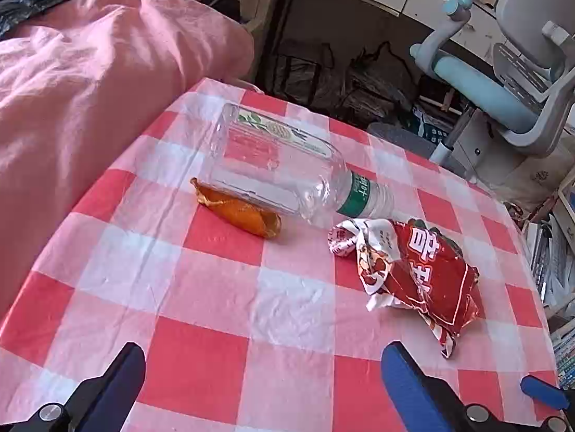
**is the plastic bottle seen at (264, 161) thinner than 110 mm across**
Yes

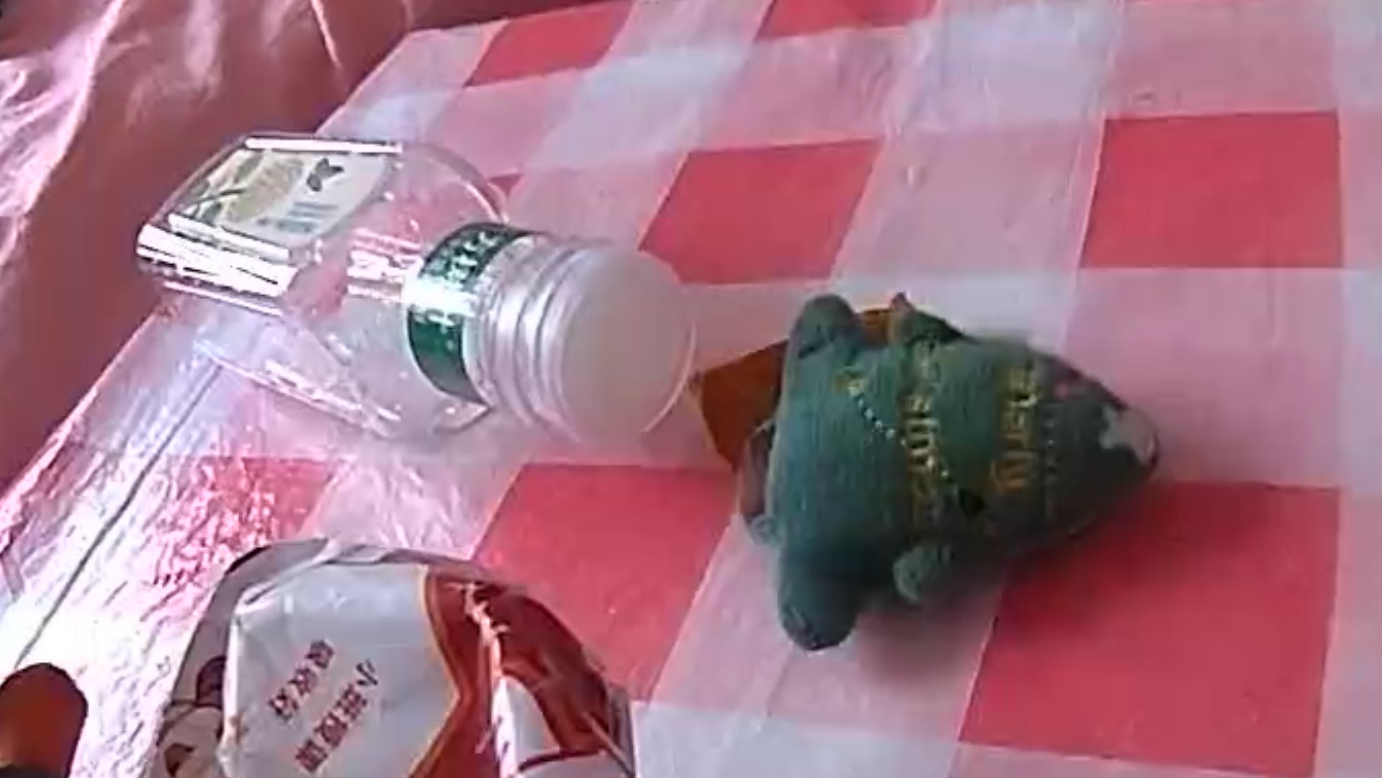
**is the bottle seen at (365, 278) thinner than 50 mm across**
No

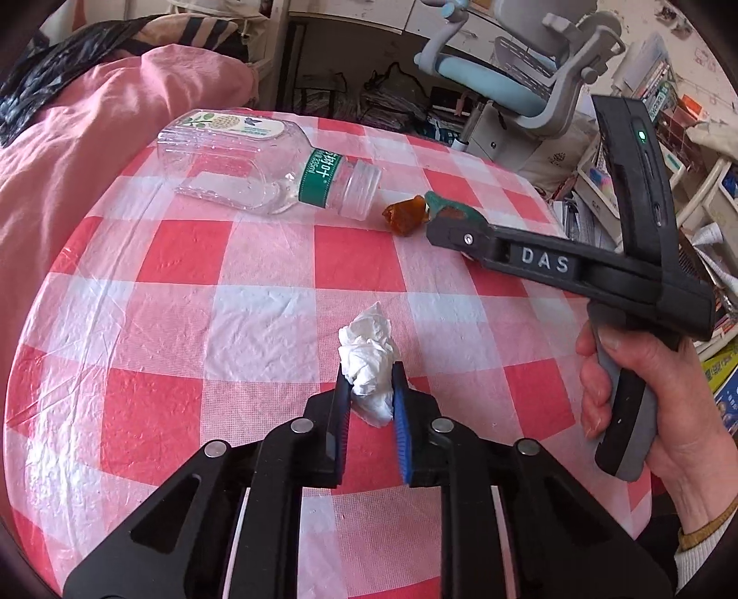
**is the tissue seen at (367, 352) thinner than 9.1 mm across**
No

